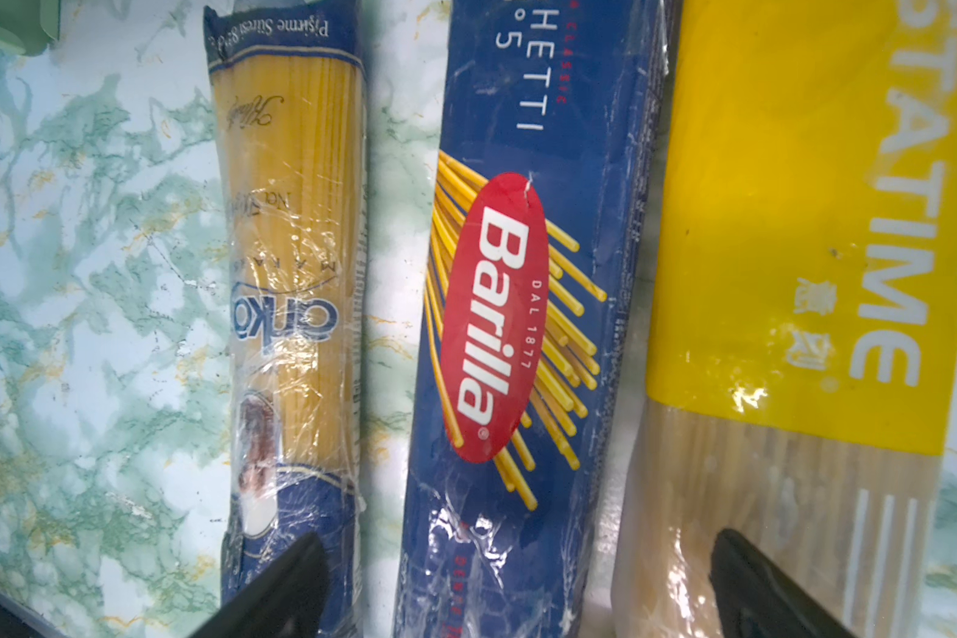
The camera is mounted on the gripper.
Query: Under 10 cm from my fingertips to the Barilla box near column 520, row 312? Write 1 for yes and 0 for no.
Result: 1
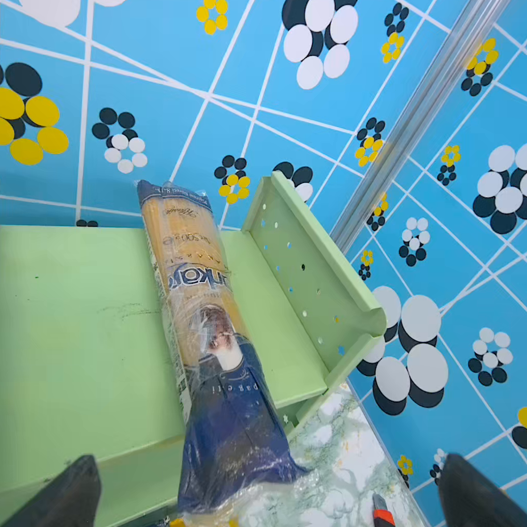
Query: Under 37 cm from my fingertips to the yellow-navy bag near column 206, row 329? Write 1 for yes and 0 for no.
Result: 1
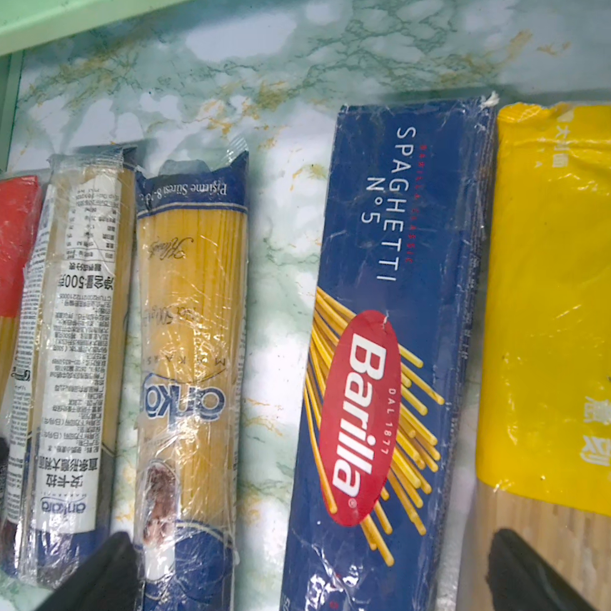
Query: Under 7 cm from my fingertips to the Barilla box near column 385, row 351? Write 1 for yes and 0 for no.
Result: 0
